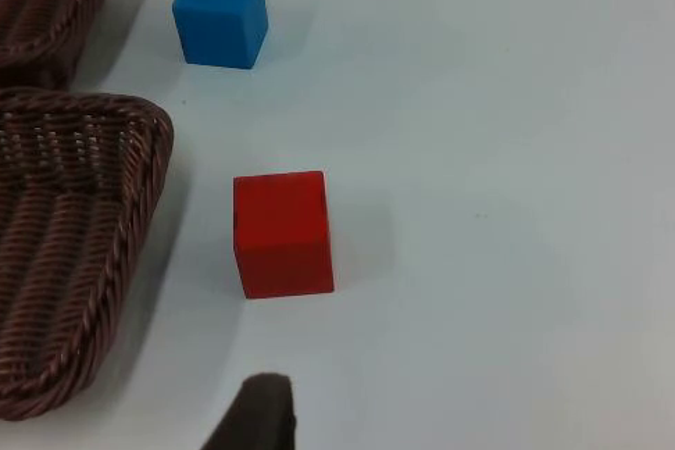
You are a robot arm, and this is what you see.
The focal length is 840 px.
Q: Is the red cube at pixel 282,232's width bigger than 7 centimeters? Reply YES or NO.
A: NO.
Q: From end to end, how long is the red cube at pixel 282,232? Tell me briefly.
A: That's around 6.8 centimeters.
Q: Order the red cube at pixel 282,232 and the blue cube at pixel 218,13 by distance to the camera: which is closest? Tell me briefly.
A: The red cube is nearer the lens.
